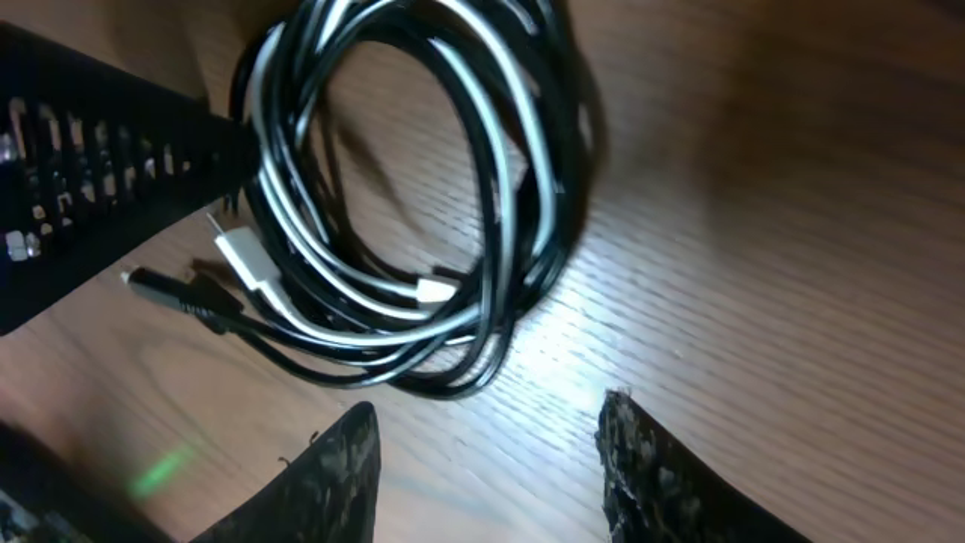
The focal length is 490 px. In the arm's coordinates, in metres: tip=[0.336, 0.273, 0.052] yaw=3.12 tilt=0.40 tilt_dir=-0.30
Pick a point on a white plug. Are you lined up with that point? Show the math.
White plug: at (242, 258)
Spot straight below the gripper: (556, 323)
Gap right in the picture ≈ -0.108 m
Gap up in the picture ≈ 0.013 m
Picture right, in the arm's axes = (cos(yaw), sin(yaw)) = (cos(3.12), sin(3.12)) = (-1.000, 0.022)
Picture up, in the arm's axes = (-sin(yaw), cos(yaw)) = (-0.022, -1.000)
Move = gap right × picture right + gap up × picture up = -0.108 × (-1.000, 0.022) + 0.013 × (-0.022, -1.000) = (0.108, -0.015) m
New position = tip + move = (0.336, 0.273) + (0.108, -0.015) = (0.444, 0.258) m
Distance to move = √(0.108² + (-0.015)²) = 0.109 m
Lined up (within 0.02 m)? 0.109 ≥ 0.02, so no
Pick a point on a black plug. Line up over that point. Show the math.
Black plug: at (166, 287)
Spot straight below the gripper: (556, 323)
Gap right in the picture ≈ -0.149 m
Gap up in the picture ≈ -0.003 m
Picture right, in the arm's axes = (cos(yaw), sin(yaw)) = (cos(3.12), sin(3.12)) = (-1.000, 0.022)
Picture up, in the arm's axes = (-sin(yaw), cos(yaw)) = (-0.022, -1.000)
Move = gap right × picture right + gap up × picture up = -0.149 × (-1.000, 0.022) + (-0.003) × (-0.022, -1.000) = (0.149, 0.000) m
New position = tip + move = (0.336, 0.273) + (0.149, 0.000) = (0.485, 0.273) m
Distance to move = √(0.149² + 0.000²) = 0.149 m
Already lined up (within 0.02 m)? 0.149 ≥ 0.02, so no
